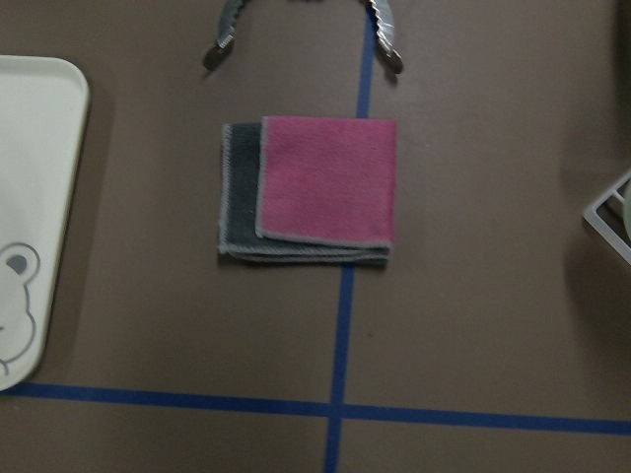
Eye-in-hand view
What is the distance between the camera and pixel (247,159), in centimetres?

35.9 centimetres

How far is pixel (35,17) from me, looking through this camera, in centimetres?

39.3 centimetres

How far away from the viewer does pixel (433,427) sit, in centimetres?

33.8 centimetres

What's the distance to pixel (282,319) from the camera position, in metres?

0.349 metres

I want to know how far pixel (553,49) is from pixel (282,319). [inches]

12.8 inches

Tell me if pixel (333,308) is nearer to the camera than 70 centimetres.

yes

